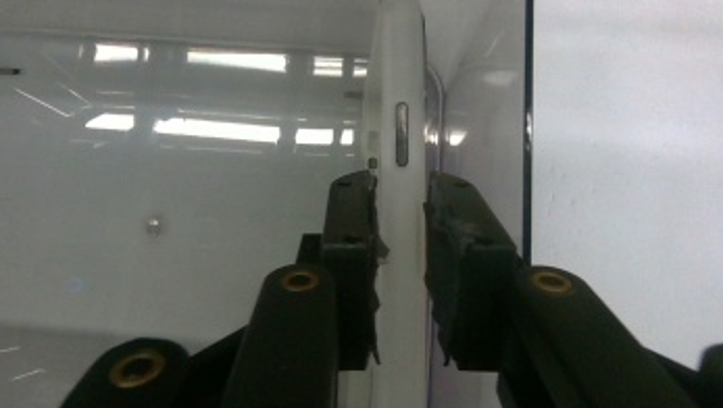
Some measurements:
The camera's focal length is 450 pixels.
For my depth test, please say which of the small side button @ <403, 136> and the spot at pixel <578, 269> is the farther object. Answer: The spot at pixel <578, 269> is deeper.
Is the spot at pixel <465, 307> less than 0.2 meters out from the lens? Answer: yes
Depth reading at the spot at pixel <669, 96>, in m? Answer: Looks like 0.191 meters.
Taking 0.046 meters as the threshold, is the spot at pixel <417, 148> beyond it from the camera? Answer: yes
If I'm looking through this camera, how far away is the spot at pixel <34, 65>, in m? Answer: 0.194 meters from the camera.
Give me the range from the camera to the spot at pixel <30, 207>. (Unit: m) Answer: The depth is 0.184 meters.
